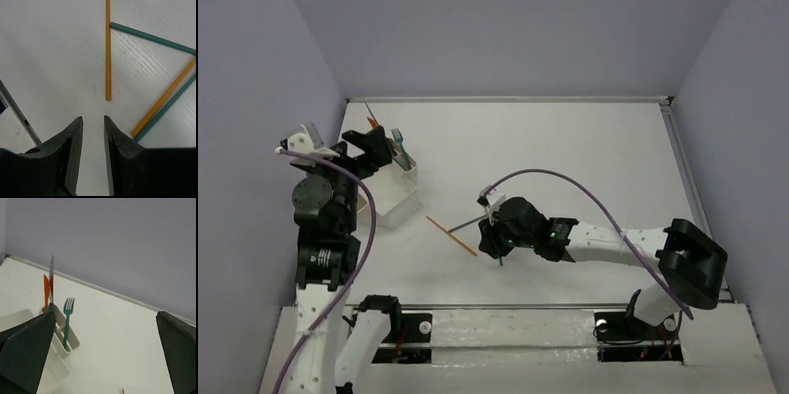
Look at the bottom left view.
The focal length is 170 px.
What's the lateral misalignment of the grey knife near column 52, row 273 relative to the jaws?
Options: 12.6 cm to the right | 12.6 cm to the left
12.6 cm to the left
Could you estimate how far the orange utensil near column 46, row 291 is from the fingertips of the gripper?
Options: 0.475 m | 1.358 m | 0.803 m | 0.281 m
0.281 m
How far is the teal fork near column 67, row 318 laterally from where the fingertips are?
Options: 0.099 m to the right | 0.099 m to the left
0.099 m to the left
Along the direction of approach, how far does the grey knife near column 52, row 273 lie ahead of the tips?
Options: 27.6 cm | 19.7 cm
19.7 cm
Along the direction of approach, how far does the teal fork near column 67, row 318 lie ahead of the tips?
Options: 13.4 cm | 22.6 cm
13.4 cm
